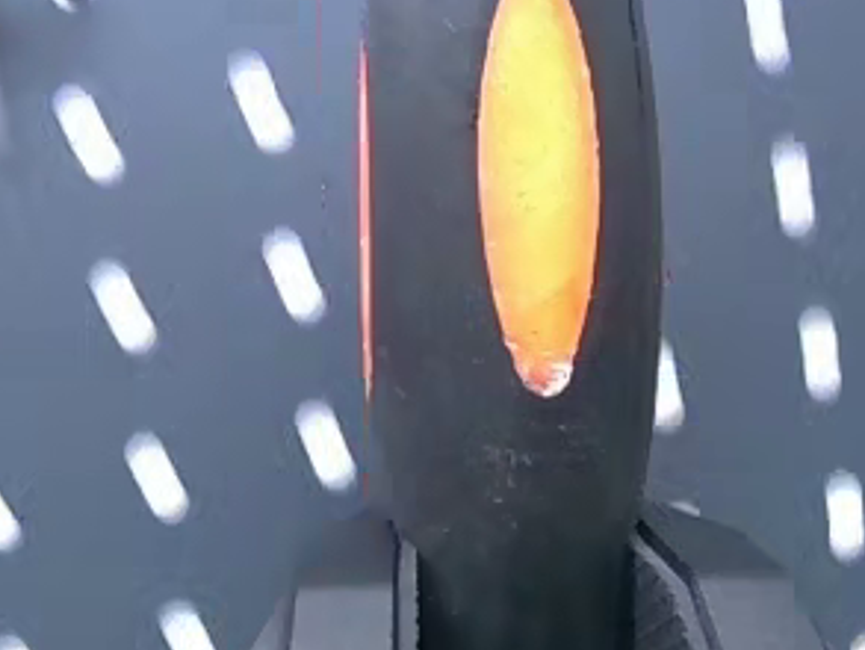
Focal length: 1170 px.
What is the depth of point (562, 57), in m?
0.080
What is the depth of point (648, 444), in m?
0.085
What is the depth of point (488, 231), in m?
0.080
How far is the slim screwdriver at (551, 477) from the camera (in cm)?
8.6
